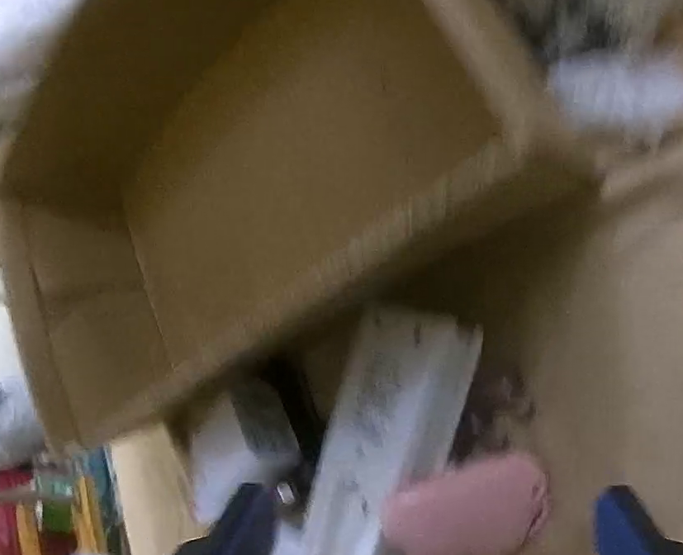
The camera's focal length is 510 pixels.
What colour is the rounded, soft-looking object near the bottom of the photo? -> Pink
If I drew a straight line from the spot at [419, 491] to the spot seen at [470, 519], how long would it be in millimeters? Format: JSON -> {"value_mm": 18}
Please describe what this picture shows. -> The picture is a blurry close view of an empty open cardboard box tilted above a larger cardboard container that holds a long white box-like object, a pink rounded object and other assorted items.
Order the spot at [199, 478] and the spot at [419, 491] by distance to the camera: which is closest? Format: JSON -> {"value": "spot at [419, 491]"}
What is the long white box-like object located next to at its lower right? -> It is next to a rounded pink object.
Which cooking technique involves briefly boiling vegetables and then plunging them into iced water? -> Blanching
